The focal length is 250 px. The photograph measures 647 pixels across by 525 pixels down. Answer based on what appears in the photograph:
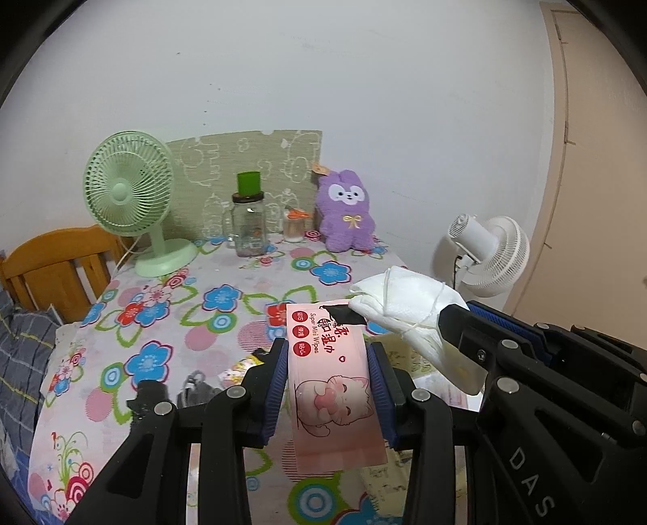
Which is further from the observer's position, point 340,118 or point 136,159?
point 340,118

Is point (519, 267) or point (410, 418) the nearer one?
point (410, 418)

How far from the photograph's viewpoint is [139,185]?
327 millimetres

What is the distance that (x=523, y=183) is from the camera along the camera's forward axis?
76.4 centimetres

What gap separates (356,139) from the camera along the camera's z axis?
1.932 ft

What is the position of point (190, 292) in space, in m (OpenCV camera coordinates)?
(-0.259, 0.018, 0.426)

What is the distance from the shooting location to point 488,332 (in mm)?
85

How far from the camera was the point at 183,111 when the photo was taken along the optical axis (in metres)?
0.436

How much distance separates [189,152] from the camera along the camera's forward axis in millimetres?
503

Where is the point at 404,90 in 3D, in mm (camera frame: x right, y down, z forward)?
(223, -545, 524)

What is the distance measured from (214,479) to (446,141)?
34.33 inches

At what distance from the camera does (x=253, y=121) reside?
506 mm

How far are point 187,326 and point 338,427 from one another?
13.55 inches

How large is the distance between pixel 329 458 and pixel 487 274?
756 mm

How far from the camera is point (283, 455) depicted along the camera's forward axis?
0.673ft

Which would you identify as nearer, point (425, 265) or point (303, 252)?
point (303, 252)

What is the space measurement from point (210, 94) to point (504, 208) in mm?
1117

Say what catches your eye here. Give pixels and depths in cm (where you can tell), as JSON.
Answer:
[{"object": "green cap", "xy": [248, 183], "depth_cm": 47.5}, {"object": "small cup", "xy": [294, 226], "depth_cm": 60.2}, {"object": "green desk fan", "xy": [129, 190], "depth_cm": 32.0}, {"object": "floral tablecloth", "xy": [161, 307], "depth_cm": 38.3}, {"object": "wooden headboard", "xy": [52, 263]}]
